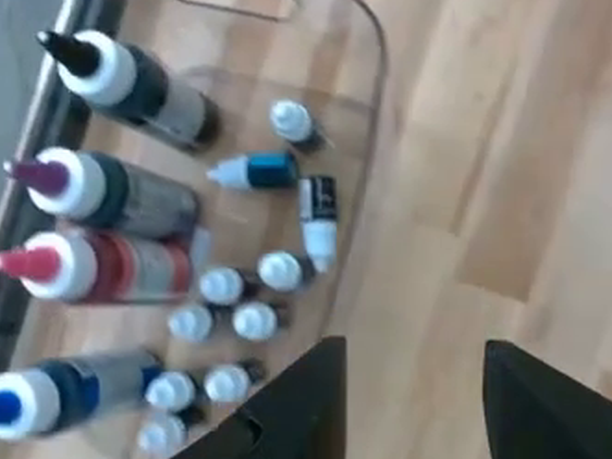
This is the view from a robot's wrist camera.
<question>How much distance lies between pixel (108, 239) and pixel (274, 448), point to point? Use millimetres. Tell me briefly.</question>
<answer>I get 229 millimetres.</answer>
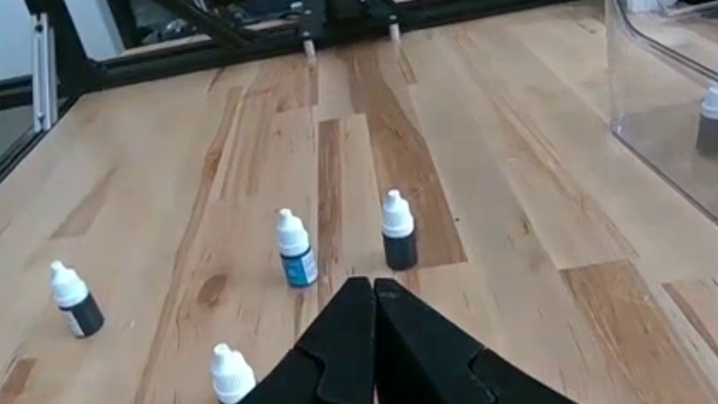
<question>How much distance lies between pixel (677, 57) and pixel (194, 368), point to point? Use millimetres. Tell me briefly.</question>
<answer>I get 315 millimetres.</answer>
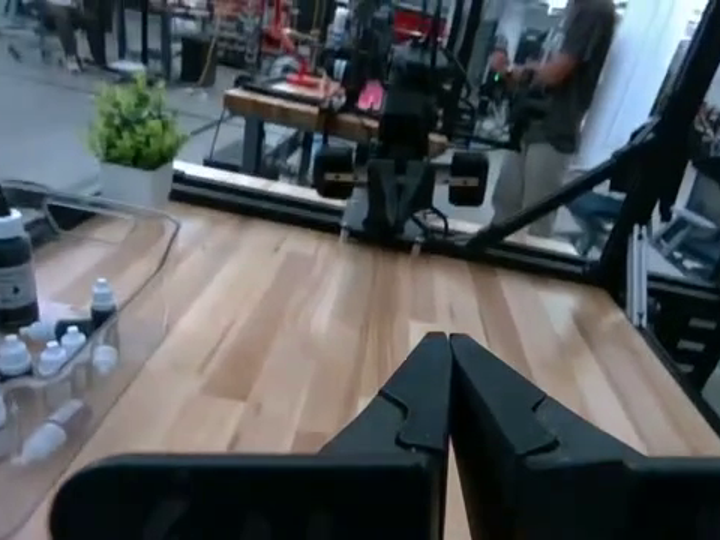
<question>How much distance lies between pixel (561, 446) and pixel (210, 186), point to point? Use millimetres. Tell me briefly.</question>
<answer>I get 759 millimetres.</answer>
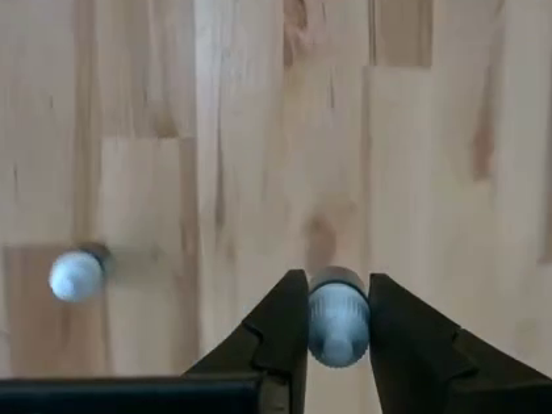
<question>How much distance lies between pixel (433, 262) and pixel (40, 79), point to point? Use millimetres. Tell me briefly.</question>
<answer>I get 227 millimetres.</answer>
